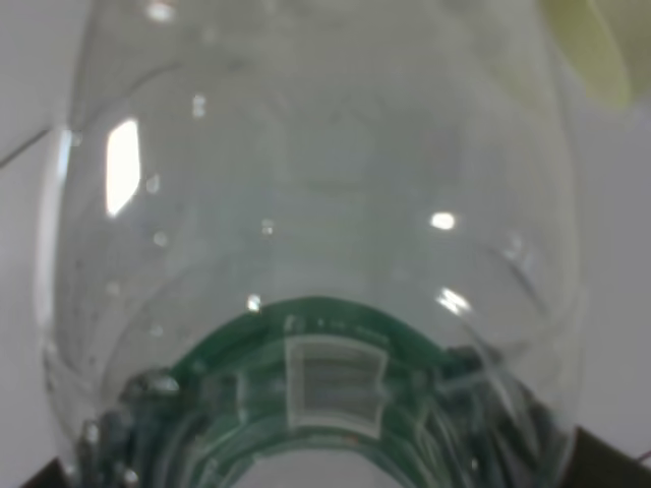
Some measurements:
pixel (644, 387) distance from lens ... 0.521 metres
